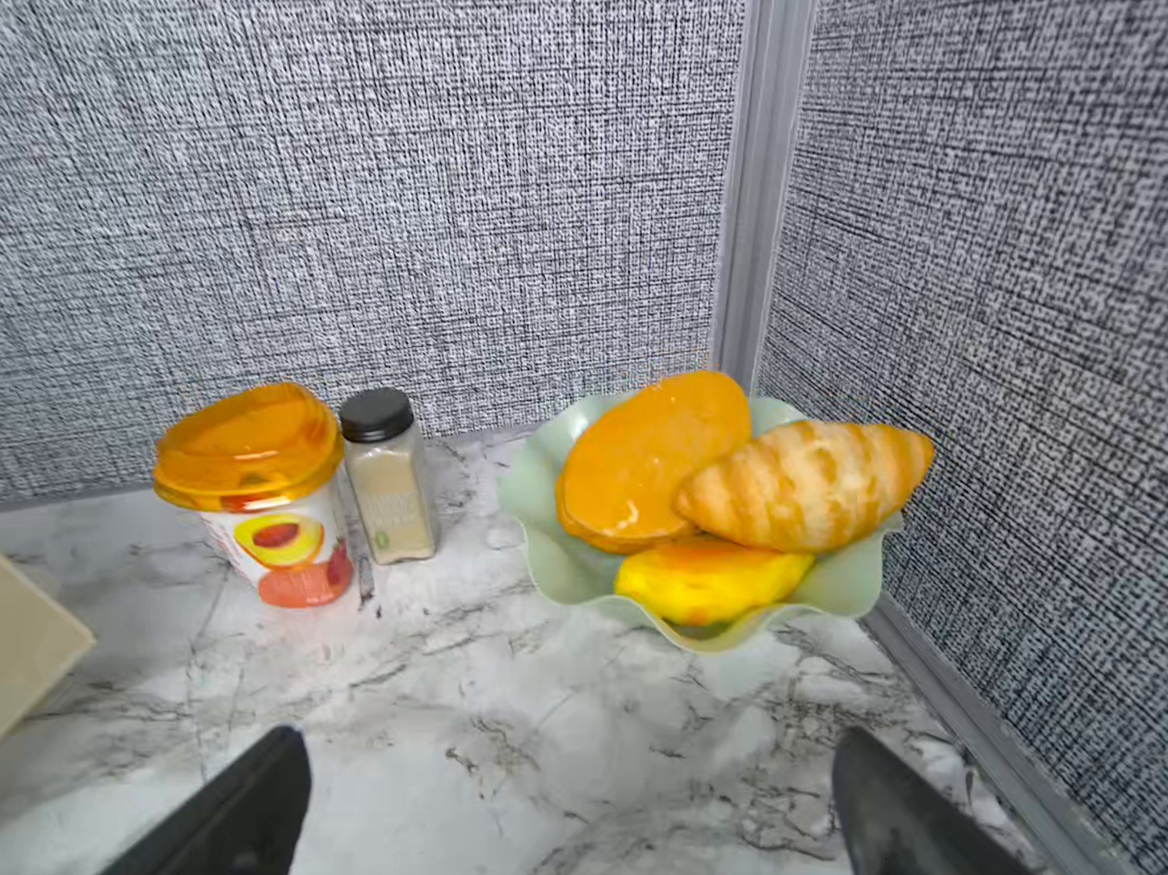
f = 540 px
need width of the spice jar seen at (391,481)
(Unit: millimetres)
45
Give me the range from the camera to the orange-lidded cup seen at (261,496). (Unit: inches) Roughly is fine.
11
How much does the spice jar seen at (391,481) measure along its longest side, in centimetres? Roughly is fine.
11
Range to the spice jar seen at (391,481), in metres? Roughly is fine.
0.34
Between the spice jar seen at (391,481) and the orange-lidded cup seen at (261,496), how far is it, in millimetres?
76
